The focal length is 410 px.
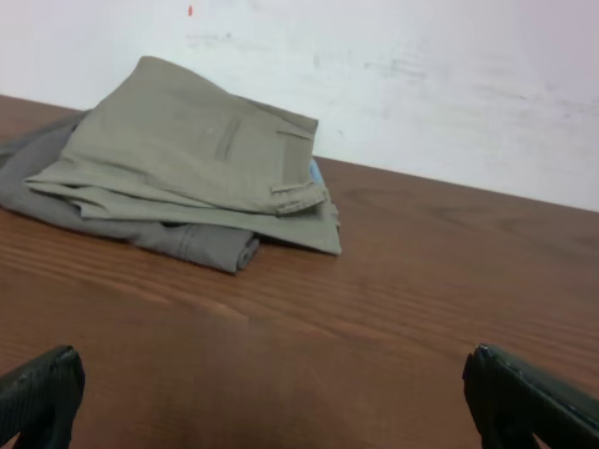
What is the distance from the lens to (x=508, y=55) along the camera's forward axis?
1.705 feet

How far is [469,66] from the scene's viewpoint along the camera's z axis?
0.529 m

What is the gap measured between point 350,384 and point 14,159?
0.364 meters

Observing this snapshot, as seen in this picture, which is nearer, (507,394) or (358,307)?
(507,394)

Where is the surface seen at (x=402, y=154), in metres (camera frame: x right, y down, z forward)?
(0.148, -0.102, 0.597)

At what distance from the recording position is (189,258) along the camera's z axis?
34.9 centimetres

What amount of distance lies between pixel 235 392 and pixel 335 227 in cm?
21.1

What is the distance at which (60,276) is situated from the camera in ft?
1.025

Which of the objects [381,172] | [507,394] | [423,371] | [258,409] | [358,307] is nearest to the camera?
[507,394]

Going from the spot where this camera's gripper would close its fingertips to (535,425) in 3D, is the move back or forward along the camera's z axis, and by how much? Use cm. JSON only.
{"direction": "back", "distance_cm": 2.1}

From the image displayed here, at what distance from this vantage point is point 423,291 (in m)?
0.389

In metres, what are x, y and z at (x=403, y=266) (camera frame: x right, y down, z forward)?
(0.105, 0.042, 0.416)

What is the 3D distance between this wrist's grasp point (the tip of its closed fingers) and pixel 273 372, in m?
0.198

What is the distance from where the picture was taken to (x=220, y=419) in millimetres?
244

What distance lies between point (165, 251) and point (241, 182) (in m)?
0.103

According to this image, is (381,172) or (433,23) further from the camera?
(381,172)

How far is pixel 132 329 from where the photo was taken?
0.285 meters

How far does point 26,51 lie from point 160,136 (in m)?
0.318

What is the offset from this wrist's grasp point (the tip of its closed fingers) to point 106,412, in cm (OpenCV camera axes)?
(-10.8, 7.7, 13.7)

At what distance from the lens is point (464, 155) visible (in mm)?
592

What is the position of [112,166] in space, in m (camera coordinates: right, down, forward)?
(-0.175, -0.054, 0.369)

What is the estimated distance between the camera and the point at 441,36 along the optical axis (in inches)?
20.16

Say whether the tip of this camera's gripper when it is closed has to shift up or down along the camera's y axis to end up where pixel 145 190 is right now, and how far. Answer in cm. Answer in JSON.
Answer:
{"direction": "up", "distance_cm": 6.5}

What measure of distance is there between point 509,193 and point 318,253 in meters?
0.370

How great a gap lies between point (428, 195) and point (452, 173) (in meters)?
0.070

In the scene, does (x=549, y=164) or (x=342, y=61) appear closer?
(x=342, y=61)

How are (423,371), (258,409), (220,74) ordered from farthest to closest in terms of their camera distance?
(220,74) → (423,371) → (258,409)
